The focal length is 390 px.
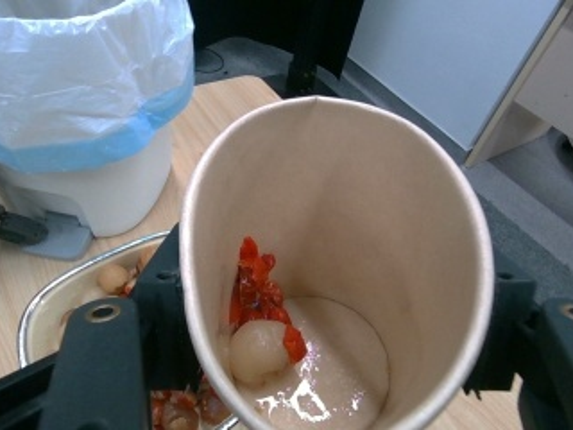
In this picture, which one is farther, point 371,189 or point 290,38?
point 290,38

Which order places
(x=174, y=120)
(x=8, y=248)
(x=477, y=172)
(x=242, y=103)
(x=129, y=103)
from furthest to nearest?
(x=477, y=172) → (x=242, y=103) → (x=174, y=120) → (x=8, y=248) → (x=129, y=103)

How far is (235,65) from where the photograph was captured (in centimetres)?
175.2

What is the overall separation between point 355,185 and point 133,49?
0.253 m

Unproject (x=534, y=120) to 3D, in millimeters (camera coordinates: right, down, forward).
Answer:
(1022, -388, 1599)

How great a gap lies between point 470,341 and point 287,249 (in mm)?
86

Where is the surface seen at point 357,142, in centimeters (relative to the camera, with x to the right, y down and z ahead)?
(1.9, -1.9, 10.2)

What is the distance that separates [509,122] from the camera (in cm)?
147.7

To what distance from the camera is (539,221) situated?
142.1 centimetres

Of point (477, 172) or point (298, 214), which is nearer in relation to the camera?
point (298, 214)

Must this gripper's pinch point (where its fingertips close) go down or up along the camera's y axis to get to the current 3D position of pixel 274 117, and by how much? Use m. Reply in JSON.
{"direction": "up", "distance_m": 0.030}

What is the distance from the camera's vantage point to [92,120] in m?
0.291

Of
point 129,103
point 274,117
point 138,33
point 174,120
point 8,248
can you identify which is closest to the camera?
point 274,117

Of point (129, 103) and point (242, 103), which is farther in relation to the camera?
point (242, 103)

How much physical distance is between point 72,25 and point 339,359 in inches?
10.25

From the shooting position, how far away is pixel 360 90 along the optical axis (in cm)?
184.8

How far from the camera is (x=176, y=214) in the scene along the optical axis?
0.465 m

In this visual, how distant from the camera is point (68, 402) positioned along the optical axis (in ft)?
0.161

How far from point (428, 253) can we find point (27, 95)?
284 millimetres

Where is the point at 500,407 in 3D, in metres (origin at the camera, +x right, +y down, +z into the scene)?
(0.203, 0.182, 0.367)

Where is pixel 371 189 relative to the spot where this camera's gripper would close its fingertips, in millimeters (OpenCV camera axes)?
(16, -14, -1)

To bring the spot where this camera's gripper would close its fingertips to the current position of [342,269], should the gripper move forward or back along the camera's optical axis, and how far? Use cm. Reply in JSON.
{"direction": "forward", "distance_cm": 3.3}

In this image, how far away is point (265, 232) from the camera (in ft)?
0.431

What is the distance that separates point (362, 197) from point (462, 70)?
1556mm

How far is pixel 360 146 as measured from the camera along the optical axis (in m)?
0.103

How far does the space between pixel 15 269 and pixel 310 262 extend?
375mm

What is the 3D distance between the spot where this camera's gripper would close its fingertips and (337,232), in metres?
0.023
